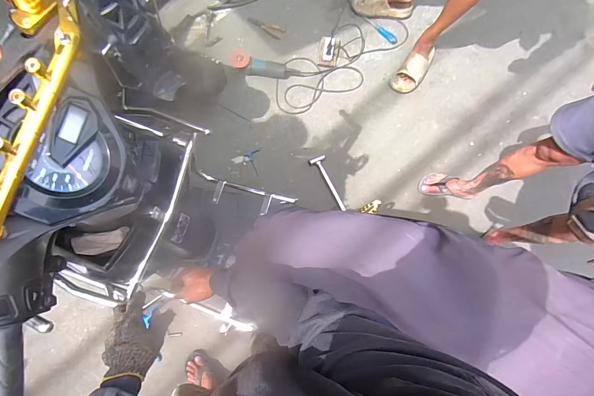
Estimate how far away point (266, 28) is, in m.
1.498
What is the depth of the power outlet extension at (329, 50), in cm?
146.2
